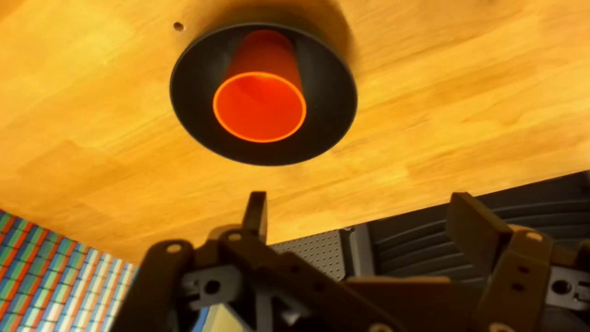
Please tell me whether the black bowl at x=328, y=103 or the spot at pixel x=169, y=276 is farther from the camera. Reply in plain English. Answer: I think the black bowl at x=328, y=103.
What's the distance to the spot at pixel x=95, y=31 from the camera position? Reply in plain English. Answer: The camera is 13.1 in from the spot at pixel x=95, y=31.
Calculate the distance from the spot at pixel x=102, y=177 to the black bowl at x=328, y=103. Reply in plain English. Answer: They're about 15.3 in apart.
